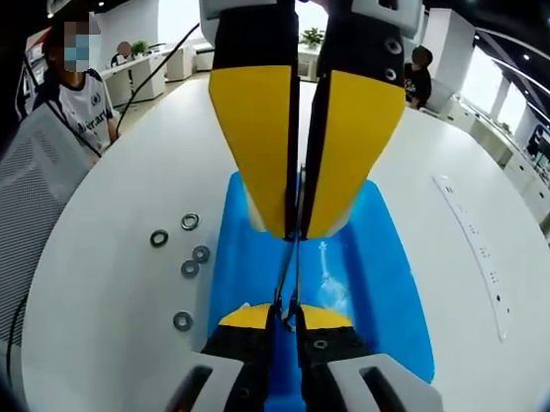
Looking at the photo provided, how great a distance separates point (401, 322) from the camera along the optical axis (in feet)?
0.330

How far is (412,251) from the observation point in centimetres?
18.2

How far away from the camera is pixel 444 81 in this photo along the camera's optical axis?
229.6cm

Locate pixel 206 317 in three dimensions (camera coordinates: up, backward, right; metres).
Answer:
(-0.081, -0.131, -0.051)

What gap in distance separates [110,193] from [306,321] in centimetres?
26.7

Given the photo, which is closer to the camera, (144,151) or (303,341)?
(303,341)

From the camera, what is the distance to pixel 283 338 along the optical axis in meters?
0.123

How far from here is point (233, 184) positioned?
155 mm

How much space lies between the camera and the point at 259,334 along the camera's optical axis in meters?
0.073

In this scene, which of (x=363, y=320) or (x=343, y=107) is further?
(x=363, y=320)

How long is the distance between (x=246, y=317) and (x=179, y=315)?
7.9 cm

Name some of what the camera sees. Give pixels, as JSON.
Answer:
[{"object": "thin metal tweezers", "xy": [292, 268]}]

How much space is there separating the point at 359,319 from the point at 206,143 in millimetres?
286

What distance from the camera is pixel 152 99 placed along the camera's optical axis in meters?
2.547

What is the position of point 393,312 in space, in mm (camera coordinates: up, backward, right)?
(-72, -111, 79)

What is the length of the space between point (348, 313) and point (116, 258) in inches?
8.30

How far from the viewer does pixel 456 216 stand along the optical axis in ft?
0.733

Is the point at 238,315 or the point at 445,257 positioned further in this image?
the point at 445,257
